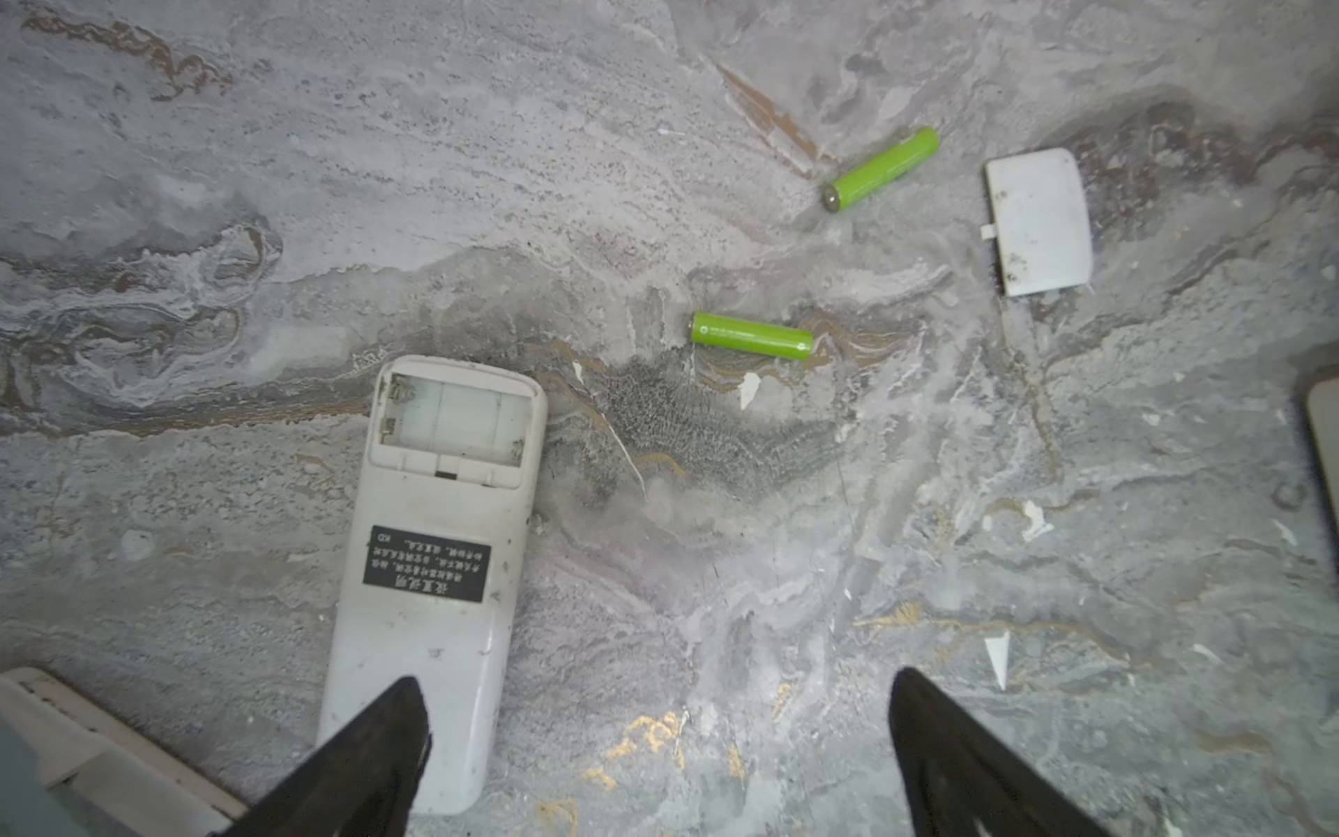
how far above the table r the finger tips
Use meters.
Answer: 0.074 m
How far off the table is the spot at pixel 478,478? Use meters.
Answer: 0.016 m
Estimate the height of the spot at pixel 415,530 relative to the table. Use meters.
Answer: 0.018 m
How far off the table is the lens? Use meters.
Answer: 0.169 m
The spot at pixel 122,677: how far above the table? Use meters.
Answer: 0.000 m
